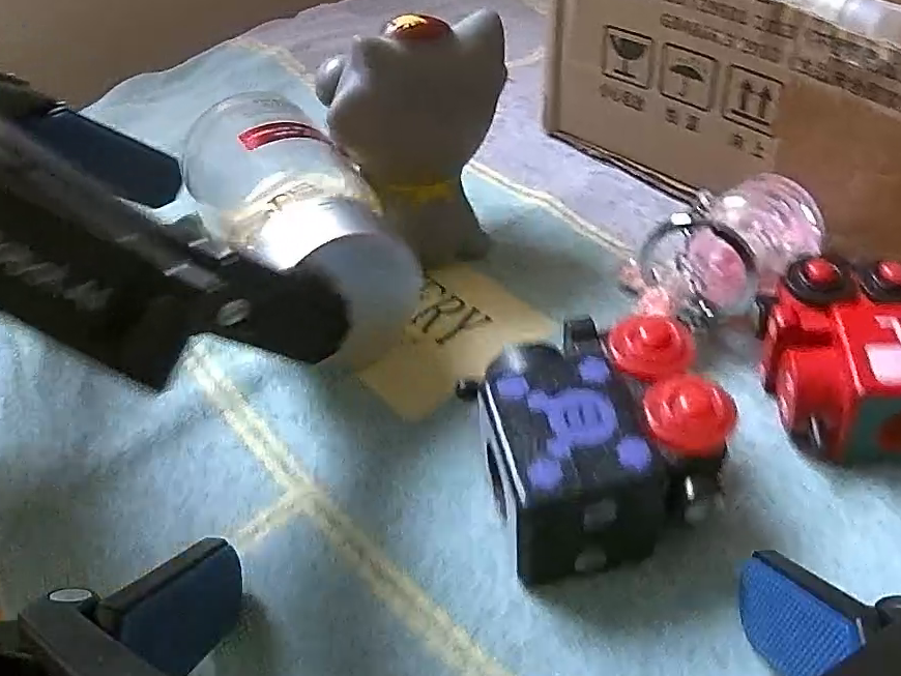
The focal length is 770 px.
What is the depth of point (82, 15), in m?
0.480
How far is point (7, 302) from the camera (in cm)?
10.0
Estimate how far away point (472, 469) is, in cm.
17.5
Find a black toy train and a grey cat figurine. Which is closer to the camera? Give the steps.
Black toy train: at (608, 437), depth ≈ 14.5 cm
Grey cat figurine: at (412, 95), depth ≈ 19.1 cm
Compare the depths: 14.5 < 19.1
Closer to the camera: black toy train
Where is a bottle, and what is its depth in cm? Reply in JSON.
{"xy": [273, 188], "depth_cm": 17.9}
